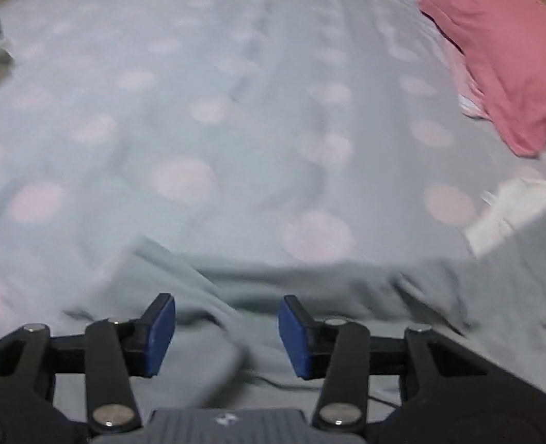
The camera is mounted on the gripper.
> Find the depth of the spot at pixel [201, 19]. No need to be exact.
Its depth is about 808 millimeters.
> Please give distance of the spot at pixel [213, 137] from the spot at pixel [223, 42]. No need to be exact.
Roughly 330 millimeters.
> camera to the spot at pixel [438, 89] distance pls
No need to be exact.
Its depth is about 652 millimeters.
